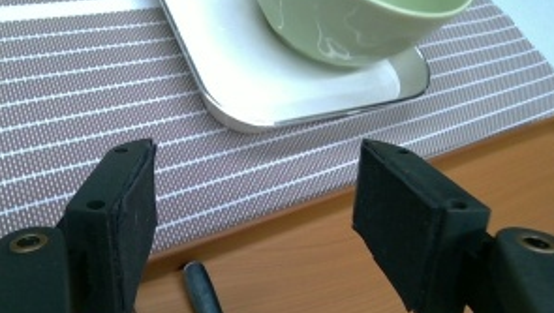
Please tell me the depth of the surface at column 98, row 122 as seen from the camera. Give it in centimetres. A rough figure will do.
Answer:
Estimated at 18 centimetres.
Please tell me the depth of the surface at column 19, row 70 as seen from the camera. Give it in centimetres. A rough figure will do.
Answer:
Estimated at 17 centimetres.
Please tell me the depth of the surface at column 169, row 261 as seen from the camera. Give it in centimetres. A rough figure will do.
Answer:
Estimated at 15 centimetres.
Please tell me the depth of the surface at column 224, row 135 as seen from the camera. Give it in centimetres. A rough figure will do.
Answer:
Estimated at 20 centimetres.
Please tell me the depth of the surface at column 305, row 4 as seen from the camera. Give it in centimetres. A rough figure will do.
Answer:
Estimated at 20 centimetres.
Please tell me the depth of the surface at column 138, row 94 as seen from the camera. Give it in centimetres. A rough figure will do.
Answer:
Estimated at 19 centimetres.
